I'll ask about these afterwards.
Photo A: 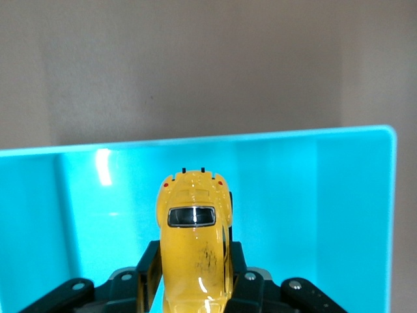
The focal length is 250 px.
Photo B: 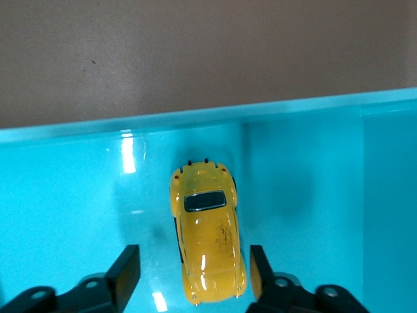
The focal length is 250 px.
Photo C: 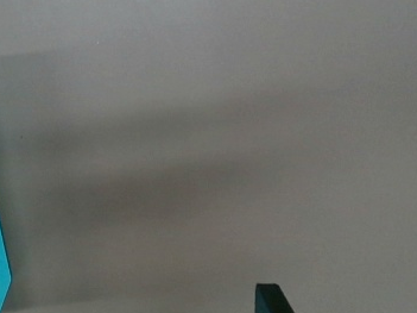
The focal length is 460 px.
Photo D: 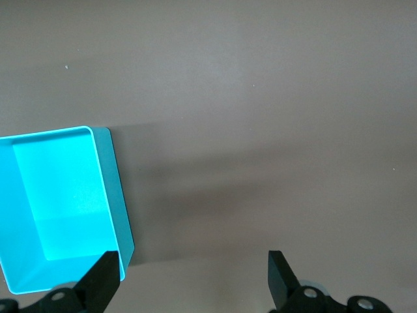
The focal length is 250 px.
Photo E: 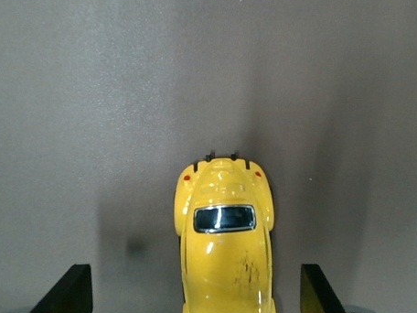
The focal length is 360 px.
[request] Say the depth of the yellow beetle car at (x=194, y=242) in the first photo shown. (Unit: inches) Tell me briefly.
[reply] It's roughly 5.2 inches from the lens.
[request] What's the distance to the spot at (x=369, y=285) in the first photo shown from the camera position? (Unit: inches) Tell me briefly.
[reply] That's 10.3 inches.
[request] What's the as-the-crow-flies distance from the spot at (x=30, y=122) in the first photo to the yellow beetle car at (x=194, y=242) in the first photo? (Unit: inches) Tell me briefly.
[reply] Straight line: 8.2 inches.
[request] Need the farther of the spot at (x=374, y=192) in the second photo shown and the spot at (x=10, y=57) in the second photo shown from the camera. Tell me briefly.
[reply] That's the spot at (x=374, y=192) in the second photo shown.
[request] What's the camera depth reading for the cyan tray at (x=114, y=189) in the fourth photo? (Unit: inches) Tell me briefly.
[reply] Looks like 20.6 inches.
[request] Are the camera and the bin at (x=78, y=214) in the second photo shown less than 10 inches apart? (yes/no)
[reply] Yes.
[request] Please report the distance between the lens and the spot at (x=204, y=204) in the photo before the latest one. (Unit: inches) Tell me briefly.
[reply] 23.0 inches or so.
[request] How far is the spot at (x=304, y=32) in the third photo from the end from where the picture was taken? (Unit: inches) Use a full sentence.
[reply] The camera is 21.6 inches from the spot at (x=304, y=32) in the third photo from the end.
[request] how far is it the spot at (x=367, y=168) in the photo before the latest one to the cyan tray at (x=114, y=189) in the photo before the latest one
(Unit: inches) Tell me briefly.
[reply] Roughly 22.0 inches in a straight line.
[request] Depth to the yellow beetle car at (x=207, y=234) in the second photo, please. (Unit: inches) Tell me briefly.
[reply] Close to 5.7 inches.
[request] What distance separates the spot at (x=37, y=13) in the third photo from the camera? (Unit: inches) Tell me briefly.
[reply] Its depth is about 19.8 inches.
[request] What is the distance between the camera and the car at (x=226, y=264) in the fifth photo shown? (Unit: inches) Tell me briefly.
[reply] 5.7 inches.
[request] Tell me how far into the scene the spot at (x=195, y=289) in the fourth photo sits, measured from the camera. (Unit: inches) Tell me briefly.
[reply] 24.9 inches from the camera.
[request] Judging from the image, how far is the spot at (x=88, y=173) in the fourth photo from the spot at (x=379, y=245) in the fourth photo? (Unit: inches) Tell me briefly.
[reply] ~27.9 inches
